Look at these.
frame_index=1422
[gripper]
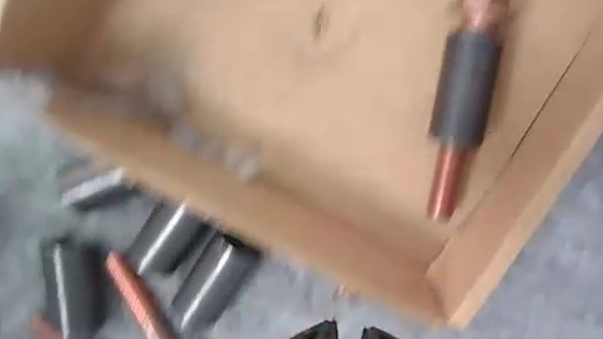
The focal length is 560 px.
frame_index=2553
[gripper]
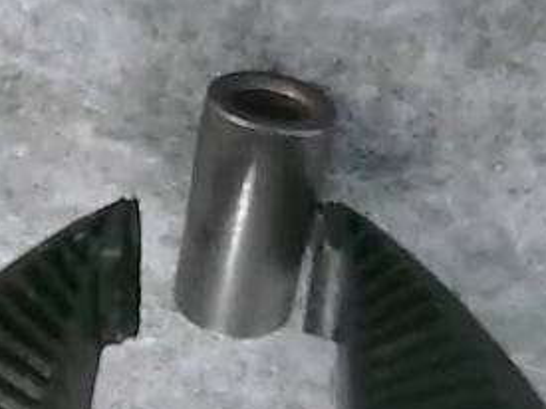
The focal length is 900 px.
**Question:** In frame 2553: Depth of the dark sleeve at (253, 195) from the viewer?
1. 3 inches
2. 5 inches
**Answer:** 2

